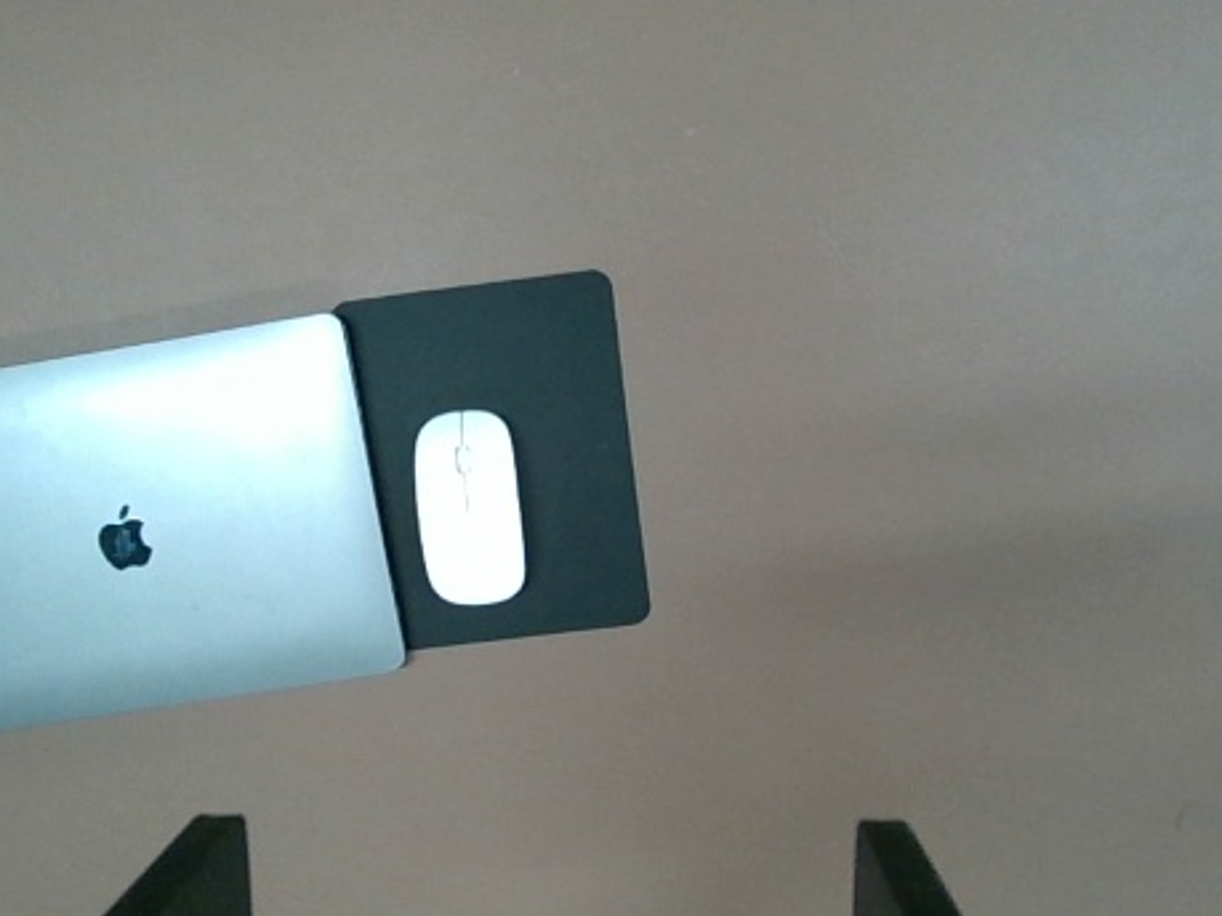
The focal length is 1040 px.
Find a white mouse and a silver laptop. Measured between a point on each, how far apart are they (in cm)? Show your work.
White mouse: at (461, 459), depth ≈ 58.5 cm
Silver laptop: at (137, 525), depth ≈ 59.7 cm
Gap across the image ≈ 19.5 cm
Depth gap = 59.7 - 58.5 = 1.2 cm
Distance = sqrt(gap across the image^2 + depth gap^2) = sqrt(19.5^2 + 1.2^2) = 19.5 cm
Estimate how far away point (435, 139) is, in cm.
58.0
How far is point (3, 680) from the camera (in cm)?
61.0
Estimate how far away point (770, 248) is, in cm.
58.7
